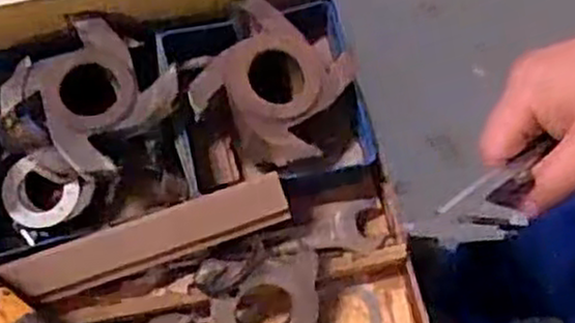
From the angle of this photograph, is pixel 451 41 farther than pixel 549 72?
Yes

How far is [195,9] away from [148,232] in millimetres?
167

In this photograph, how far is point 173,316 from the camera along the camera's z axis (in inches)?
21.47

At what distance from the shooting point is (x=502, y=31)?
1.567 metres

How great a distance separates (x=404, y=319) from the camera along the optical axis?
0.573 m

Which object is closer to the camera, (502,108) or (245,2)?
(502,108)

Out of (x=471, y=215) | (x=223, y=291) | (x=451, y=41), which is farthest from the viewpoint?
(x=451, y=41)

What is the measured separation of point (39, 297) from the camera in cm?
51.9

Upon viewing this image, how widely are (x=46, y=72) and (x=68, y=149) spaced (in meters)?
0.056

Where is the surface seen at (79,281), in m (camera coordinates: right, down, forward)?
(-0.141, 0.081, 0.525)

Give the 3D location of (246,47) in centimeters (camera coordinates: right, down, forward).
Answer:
(-2.9, -8.0, 56.0)

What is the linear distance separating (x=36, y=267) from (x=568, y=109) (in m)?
0.348

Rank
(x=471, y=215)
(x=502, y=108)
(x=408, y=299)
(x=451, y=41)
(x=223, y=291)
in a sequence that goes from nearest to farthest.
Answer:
1. (x=471, y=215)
2. (x=502, y=108)
3. (x=223, y=291)
4. (x=408, y=299)
5. (x=451, y=41)

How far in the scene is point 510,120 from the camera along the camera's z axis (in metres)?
0.460

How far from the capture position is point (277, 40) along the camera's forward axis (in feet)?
1.851

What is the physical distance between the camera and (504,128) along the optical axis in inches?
18.27

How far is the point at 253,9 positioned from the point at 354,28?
955mm

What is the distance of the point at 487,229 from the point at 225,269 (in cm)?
19.1

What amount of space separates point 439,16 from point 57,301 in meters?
1.171

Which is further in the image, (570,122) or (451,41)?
(451,41)

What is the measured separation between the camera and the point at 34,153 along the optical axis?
0.559m

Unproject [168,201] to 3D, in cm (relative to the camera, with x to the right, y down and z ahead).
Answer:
(-8.6, 2.9, 56.8)

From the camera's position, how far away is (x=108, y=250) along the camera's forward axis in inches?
20.75
